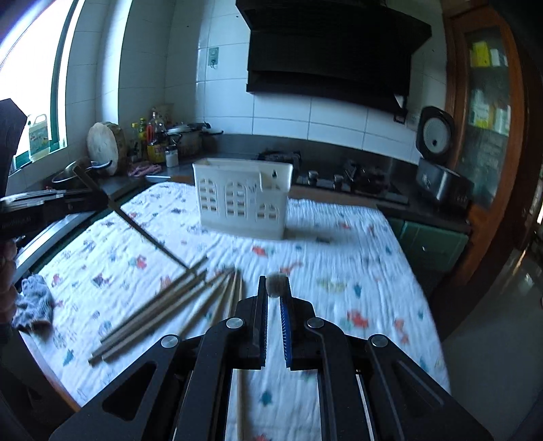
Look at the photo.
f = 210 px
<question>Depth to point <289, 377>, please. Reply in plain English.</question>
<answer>The distance from the camera to point <289, 377> is 7.6 inches.</answer>
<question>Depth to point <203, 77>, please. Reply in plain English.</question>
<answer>The distance from the camera to point <203, 77> is 39.1 inches.</answer>
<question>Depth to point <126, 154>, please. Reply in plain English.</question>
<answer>The distance from the camera to point <126, 154> is 31.5 inches.</answer>
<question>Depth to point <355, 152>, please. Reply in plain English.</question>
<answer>The distance from the camera to point <355, 152> is 42.0 inches.</answer>
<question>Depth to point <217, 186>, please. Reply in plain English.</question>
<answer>The distance from the camera to point <217, 186> is 15.2 inches.</answer>
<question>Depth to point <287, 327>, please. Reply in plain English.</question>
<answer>The distance from the camera to point <287, 327> is 3.2 inches.</answer>
